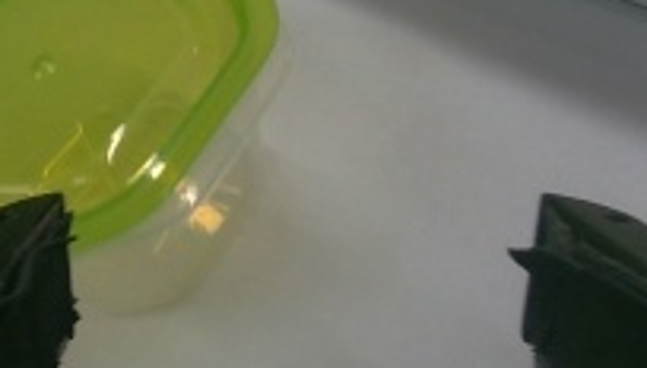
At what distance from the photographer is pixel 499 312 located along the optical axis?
16.8cm

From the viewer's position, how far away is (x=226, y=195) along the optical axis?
19.7 centimetres

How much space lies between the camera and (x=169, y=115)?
14.4 centimetres

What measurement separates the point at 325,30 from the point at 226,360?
4.42 inches

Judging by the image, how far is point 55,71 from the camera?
0.154 m

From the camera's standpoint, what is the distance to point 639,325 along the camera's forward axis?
0.078m

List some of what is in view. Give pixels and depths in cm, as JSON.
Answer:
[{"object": "container", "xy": [61, 122], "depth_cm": 14.6}]

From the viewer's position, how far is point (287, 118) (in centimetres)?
20.9

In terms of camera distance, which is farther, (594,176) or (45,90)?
(594,176)

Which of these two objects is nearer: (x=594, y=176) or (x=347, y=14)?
(x=594, y=176)

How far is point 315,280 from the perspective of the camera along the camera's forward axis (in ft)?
0.586

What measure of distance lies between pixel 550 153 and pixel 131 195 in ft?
0.380

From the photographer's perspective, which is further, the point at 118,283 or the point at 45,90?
the point at 118,283

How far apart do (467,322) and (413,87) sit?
0.074 meters

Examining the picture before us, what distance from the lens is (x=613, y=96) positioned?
197 millimetres

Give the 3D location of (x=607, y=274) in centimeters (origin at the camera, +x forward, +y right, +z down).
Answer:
(8.4, 3.2, 1.1)

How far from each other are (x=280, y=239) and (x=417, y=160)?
0.143 feet

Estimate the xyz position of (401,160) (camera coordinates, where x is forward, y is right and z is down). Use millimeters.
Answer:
(196, 21, -6)
